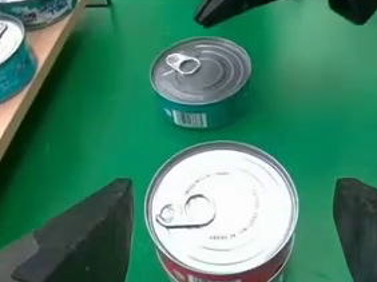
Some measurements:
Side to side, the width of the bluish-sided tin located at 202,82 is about 8.1cm.
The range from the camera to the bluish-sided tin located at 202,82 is 35.7cm.
